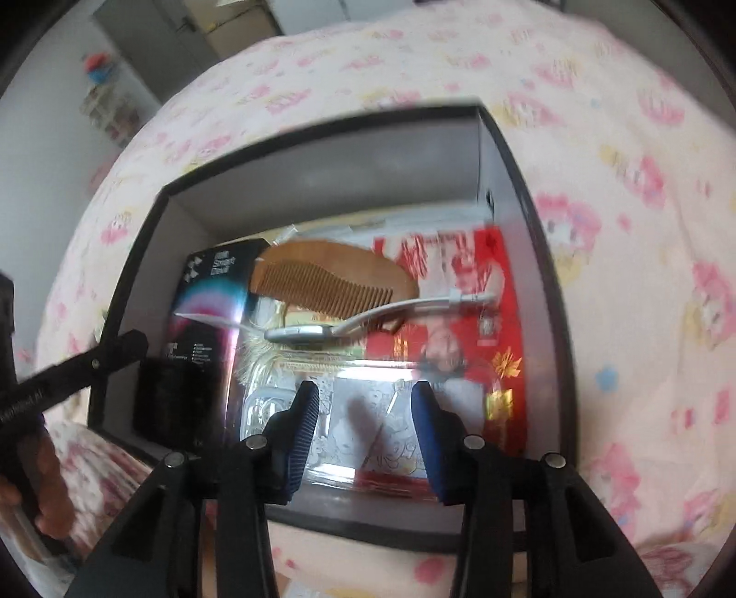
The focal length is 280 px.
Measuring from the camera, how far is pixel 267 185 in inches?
8.77

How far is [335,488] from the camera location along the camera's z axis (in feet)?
0.457

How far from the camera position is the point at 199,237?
27.1cm

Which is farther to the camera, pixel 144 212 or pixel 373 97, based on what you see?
pixel 144 212

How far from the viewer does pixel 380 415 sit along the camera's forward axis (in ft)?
0.466

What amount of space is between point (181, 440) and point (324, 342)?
138 millimetres

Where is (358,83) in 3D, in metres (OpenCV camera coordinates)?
(-0.010, -0.380, 0.352)

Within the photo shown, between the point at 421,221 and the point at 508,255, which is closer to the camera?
the point at 508,255

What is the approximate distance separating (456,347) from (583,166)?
0.245 meters

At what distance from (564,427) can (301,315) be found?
6.43 inches

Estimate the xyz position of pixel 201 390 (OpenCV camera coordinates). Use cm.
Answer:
(-12.5, 5.8, 18.8)

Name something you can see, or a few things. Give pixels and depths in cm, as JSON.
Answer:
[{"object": "white watch", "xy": [322, 329], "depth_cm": 17.0}]

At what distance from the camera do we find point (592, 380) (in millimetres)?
140

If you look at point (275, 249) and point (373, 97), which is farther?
point (373, 97)

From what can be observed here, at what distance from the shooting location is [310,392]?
0.113 m

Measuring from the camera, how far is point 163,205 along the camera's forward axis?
21.7cm

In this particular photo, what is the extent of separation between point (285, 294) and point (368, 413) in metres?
0.101

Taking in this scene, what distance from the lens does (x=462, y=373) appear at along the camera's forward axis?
0.141m
